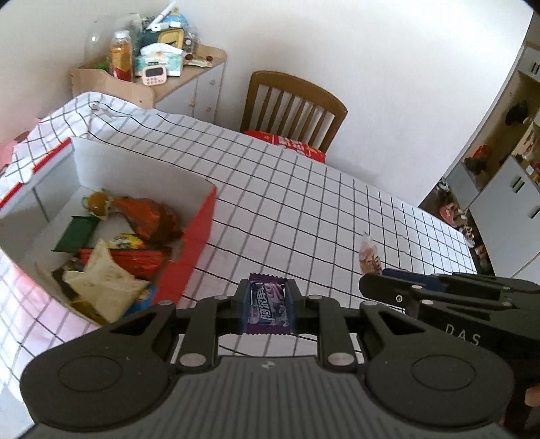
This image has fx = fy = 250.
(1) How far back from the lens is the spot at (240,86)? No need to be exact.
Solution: Roughly 1068 millimetres
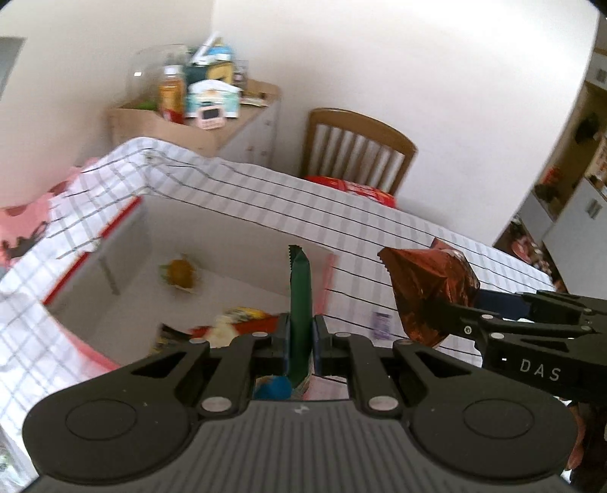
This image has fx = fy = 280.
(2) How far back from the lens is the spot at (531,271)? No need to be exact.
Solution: Roughly 593 millimetres
